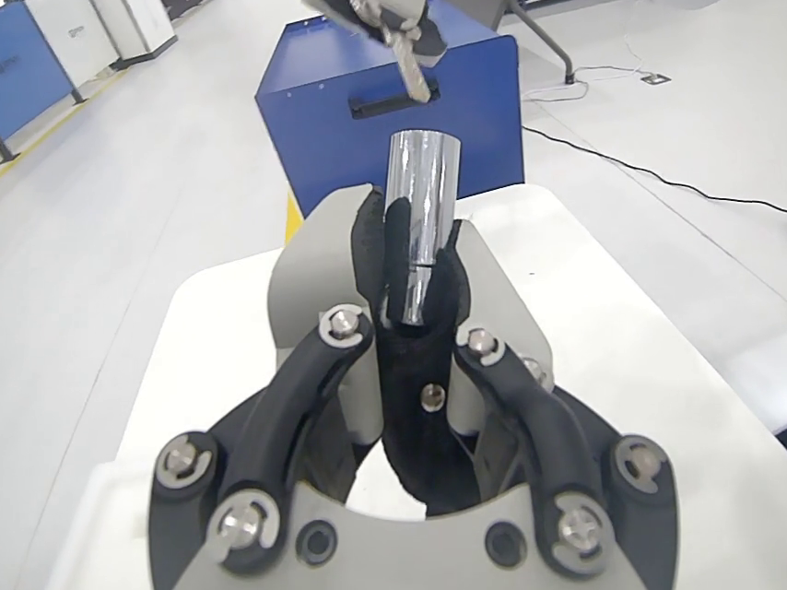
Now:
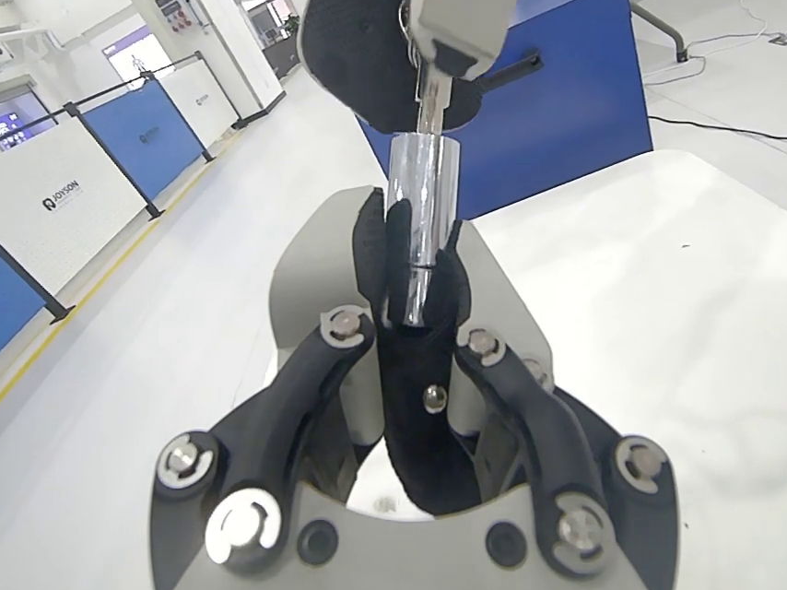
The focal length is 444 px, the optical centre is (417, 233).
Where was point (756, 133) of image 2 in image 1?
[617, 160]
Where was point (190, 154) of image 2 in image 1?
[56, 92]
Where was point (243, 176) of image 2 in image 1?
[119, 125]
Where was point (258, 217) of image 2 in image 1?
[135, 175]
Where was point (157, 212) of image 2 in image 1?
[10, 155]
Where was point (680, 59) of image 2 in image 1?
[567, 81]
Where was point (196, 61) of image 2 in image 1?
out of view
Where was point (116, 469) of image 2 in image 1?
out of view
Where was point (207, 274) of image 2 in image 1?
[70, 233]
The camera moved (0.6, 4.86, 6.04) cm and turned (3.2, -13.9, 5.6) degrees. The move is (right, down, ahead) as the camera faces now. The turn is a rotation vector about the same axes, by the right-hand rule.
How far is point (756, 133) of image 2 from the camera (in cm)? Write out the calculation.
Match in image 1: (617, 160)
Lens distortion: too large to triangulate
Depth by eye ≈ 157.4 cm
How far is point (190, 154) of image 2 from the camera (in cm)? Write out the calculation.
Match in image 1: (56, 92)
Lens distortion: too large to triangulate
Depth by eye ≈ 486.1 cm
